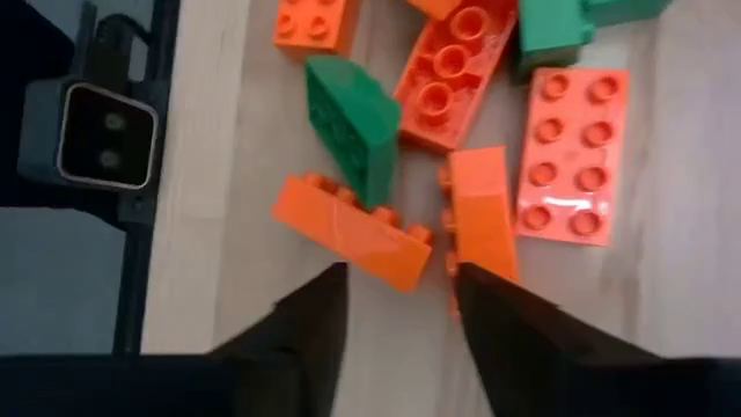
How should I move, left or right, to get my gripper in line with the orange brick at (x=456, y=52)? right
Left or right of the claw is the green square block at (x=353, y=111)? left
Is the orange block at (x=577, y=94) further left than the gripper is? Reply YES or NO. NO
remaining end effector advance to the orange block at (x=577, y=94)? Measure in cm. 4.7 cm
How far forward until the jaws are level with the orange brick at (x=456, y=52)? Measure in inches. 2.5 in
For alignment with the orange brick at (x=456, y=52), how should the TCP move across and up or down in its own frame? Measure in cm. 2.3 cm to the right, then 6.2 cm up
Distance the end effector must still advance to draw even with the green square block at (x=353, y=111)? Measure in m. 0.033 m
